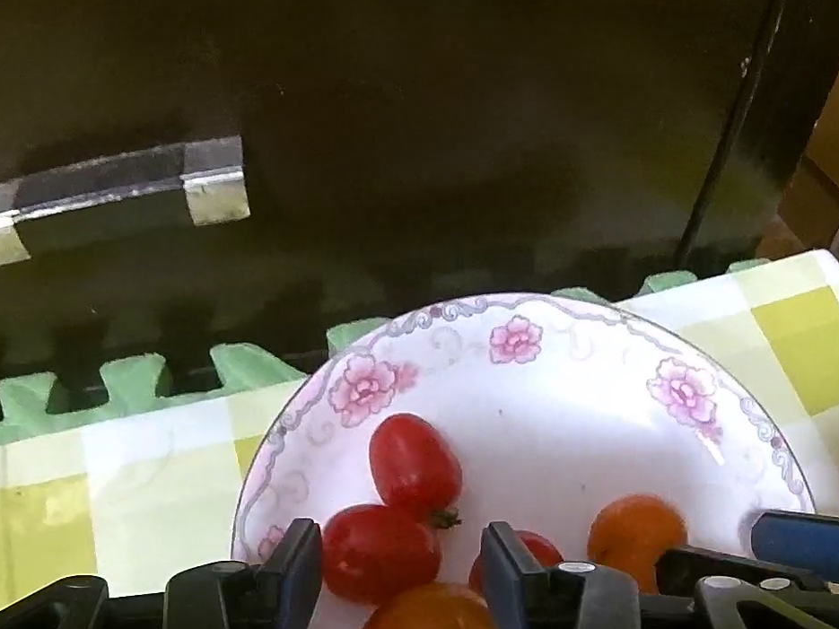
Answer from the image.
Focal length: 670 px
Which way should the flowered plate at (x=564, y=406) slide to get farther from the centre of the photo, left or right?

Right.

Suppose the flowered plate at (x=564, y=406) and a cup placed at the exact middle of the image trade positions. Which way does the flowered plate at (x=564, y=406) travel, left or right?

Left.

